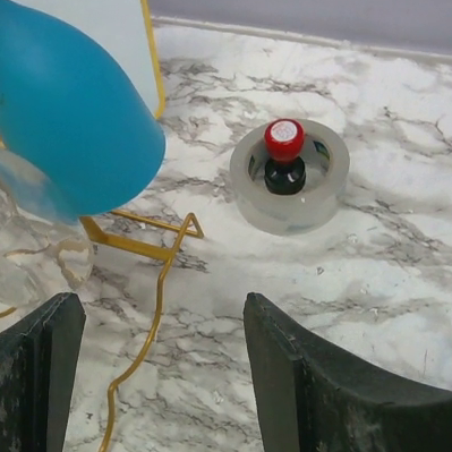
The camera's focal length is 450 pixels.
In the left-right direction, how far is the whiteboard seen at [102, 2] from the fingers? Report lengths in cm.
Estimate: 7.1cm left.

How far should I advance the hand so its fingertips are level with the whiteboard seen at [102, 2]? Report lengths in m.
0.412m.

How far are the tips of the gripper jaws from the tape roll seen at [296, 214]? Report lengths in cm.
The fingertips are 28.1cm from the tape roll seen at [296, 214].

